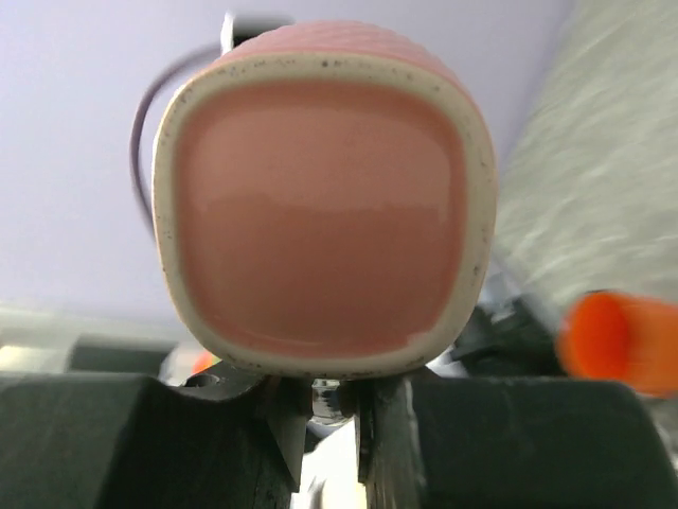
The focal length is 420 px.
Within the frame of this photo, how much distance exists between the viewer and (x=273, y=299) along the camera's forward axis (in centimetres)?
7.5

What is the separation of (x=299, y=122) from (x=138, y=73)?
2.029ft

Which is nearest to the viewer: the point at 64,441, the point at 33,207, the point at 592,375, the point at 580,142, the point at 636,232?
the point at 64,441

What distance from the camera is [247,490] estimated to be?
0.167 ft

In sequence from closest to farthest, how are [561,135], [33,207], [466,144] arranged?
[466,144] < [561,135] < [33,207]

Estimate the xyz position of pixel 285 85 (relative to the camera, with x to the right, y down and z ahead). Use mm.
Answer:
(-10, -26, 64)

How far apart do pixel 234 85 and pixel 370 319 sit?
46 mm

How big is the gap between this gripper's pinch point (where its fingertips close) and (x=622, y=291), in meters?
0.427

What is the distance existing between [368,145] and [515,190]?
2.137 ft

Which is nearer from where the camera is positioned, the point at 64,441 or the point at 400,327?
the point at 64,441

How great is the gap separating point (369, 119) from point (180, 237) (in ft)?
0.125

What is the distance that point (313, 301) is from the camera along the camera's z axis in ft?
0.247

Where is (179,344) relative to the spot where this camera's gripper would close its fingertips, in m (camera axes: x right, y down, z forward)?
(-0.305, 0.151, 0.618)

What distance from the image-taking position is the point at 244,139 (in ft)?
0.222

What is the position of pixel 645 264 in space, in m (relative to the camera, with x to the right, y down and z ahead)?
(0.309, 0.013, 0.426)

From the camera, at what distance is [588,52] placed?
546 mm

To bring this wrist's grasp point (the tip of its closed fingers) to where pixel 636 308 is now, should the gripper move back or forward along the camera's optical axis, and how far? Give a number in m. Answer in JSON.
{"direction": "forward", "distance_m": 0.210}

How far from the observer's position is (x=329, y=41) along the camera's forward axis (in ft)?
0.225

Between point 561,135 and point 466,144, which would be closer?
point 466,144

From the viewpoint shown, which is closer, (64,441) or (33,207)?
(64,441)

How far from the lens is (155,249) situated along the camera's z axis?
0.698m

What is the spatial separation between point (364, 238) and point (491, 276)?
65.4cm

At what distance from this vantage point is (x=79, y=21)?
530mm

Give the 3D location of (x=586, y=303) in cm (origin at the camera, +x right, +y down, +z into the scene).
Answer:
(23.0, 4.9, 39.6)

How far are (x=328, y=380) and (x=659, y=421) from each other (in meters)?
0.453

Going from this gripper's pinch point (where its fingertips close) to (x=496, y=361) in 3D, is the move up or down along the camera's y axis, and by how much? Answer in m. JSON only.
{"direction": "down", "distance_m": 0.108}

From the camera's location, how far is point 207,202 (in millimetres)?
71
